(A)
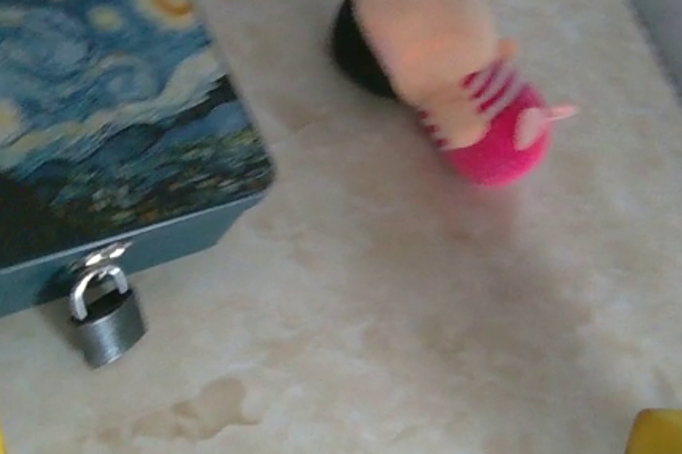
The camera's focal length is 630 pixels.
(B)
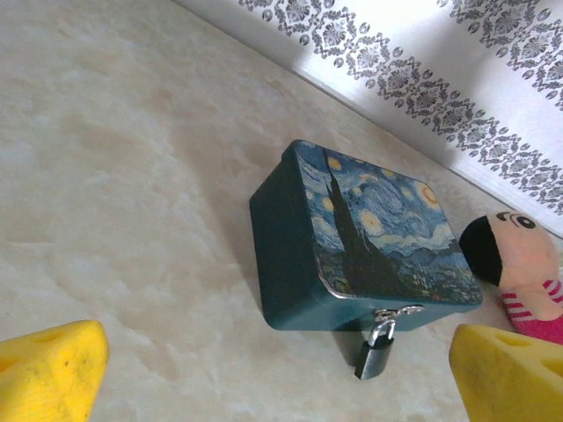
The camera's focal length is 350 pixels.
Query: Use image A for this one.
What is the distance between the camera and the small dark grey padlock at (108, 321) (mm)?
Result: 281 millimetres
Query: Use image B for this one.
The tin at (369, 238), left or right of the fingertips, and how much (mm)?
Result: 66 millimetres to the right
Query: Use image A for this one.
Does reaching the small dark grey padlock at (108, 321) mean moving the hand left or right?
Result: Left
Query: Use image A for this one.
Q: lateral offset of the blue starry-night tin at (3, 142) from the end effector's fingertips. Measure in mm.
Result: 122 millimetres to the left
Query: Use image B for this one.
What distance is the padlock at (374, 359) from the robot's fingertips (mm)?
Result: 196 millimetres
